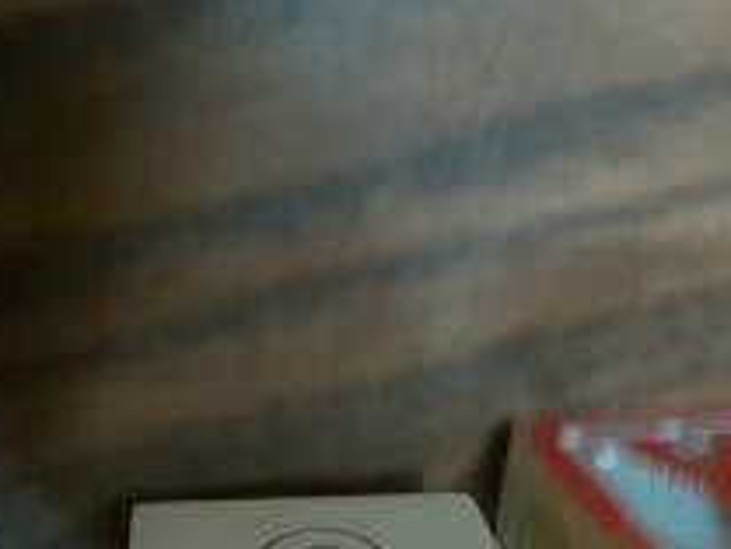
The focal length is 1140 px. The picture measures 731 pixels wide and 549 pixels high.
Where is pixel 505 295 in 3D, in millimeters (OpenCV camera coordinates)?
(13, 2, 106)

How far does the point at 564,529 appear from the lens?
3.92 inches

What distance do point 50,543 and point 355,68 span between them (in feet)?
0.165

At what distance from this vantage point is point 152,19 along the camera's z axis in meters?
0.089

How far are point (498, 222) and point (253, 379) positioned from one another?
0.086 feet

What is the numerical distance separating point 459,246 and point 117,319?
0.031 m

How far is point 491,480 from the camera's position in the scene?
113 millimetres

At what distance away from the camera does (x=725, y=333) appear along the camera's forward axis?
114 mm

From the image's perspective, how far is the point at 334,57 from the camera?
0.094 m

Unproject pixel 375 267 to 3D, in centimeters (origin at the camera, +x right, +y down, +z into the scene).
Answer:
(0.1, 0.0, 10.1)

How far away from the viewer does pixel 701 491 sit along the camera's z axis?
10.2 cm

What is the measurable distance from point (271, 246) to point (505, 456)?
3.3 centimetres

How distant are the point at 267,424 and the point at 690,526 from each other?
38 mm

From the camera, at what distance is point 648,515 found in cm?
9.7

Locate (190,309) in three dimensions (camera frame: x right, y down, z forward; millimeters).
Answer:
(-15, 3, 98)

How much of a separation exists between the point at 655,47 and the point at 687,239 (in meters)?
0.019

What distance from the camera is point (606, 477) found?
0.103 m

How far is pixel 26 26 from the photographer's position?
0.087 m
